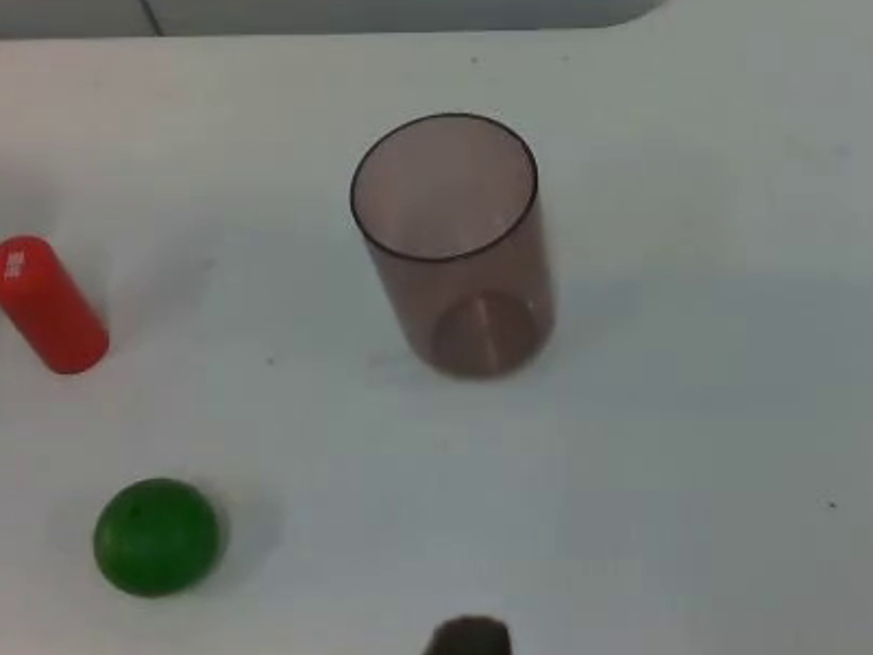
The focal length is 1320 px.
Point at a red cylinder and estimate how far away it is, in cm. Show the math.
Position in the image: (29, 281)
Endpoints: (2, 244), (87, 368)
Size in the image = √((87 - 2)² + (368 - 244)²) = 150 px
Physical size ≈ 6.6 cm
Distance = focal length × physical size / size in the image = 1320 × 6.6 / 150 = 58.1 cm
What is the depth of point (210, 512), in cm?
50.5
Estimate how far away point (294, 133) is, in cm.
64.6
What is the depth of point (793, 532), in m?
0.501
